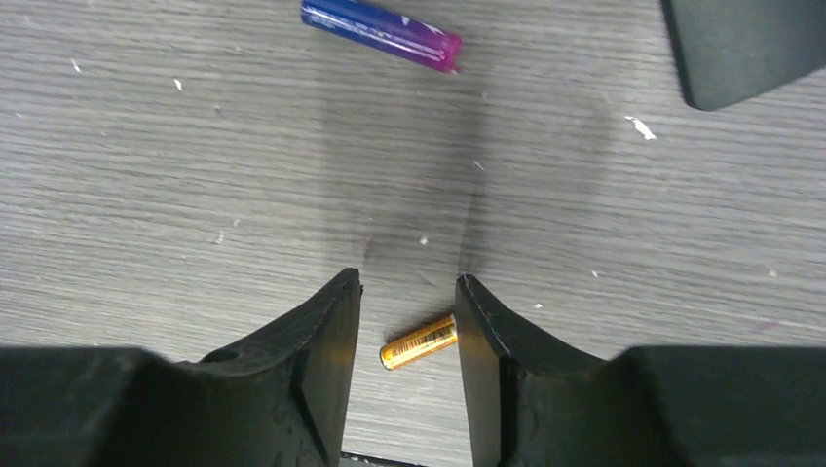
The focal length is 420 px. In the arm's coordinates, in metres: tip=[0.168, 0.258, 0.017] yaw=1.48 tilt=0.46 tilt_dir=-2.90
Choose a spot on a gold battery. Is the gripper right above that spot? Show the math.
Gold battery: pixel (420, 342)
Where the gripper would land: (410, 271)
Offset right in the picture ≈ 0.005 m
Offset up in the picture ≈ -0.030 m
Picture right, in the arm's axes = (cos(yaw), sin(yaw)) = (cos(1.48), sin(1.48)) = (0.091, 0.996)
Picture up, in the arm's axes = (-sin(yaw), cos(yaw)) = (-0.996, 0.091)
Move = offset right · picture right + offset up · picture up = 0.005 · (0.091, 0.996) + (-0.030) · (-0.996, 0.091) = (0.030, 0.002) m
Goal = tip + move = (0.168, 0.258) + (0.030, 0.002) = (0.198, 0.260) m
Length of the move = √(0.030² + 0.002²) = 0.030 m
Lined up (within 0.02 m)? 0.030 ≥ 0.02, so no
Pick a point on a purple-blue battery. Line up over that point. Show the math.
Purple-blue battery: pixel (381, 26)
Where the gripper would land: (410, 271)
Offset right in the picture ≈ -0.005 m
Offset up in the picture ≈ 0.081 m
Picture right, in the arm's axes = (cos(yaw), sin(yaw)) = (cos(1.48), sin(1.48)) = (0.091, 0.996)
Picture up, in the arm's axes = (-sin(yaw), cos(yaw)) = (-0.996, 0.091)
Move = offset right · picture right + offset up · picture up = -0.005 · (0.091, 0.996) + 0.081 · (-0.996, 0.091) = (-0.081, 0.002) m
Goal = tip + move = (0.168, 0.258) + (-0.081, 0.002) = (0.087, 0.260) m
Length of the move = √((-0.081)² + 0.002²) = 0.081 m
Lined up before the move (within 0.02 m)? 0.081 ≥ 0.02, so no
